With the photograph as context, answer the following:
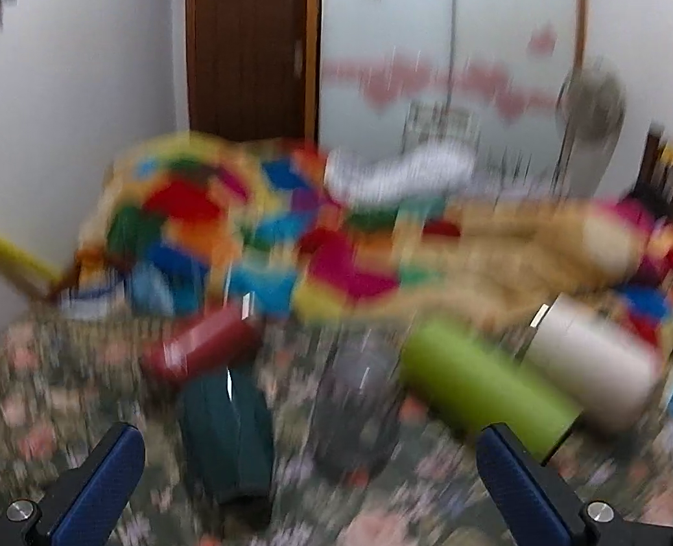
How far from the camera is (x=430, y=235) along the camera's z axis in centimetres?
81.4

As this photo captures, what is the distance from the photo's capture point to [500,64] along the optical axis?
185.2cm

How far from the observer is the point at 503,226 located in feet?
2.499

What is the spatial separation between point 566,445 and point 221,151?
3.191ft

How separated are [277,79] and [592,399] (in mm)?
2698

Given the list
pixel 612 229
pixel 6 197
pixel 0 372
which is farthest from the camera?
pixel 6 197

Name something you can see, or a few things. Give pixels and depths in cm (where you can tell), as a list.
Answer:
- dark teal cup [229, 441]: 23.6 cm
- red bottle [200, 344]: 32.9 cm
- clear grey glass [355, 415]
- green bottle [488, 392]: 28.8 cm
- white bottle [592, 360]: 29.4 cm

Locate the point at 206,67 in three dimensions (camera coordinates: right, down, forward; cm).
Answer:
(-87.5, -146.6, 243.1)

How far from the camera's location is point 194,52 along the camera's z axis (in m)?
2.371

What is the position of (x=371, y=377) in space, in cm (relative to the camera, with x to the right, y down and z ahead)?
(2.5, 7.1, 26.5)

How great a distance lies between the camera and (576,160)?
78.04 inches

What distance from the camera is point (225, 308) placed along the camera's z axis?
1.199 ft

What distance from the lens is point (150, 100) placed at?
214.3cm

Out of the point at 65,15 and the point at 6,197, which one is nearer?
the point at 6,197

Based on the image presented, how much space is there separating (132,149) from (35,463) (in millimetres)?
2159

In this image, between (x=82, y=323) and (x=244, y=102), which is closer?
(x=82, y=323)

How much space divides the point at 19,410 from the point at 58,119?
1494 millimetres

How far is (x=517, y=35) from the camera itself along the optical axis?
1759mm
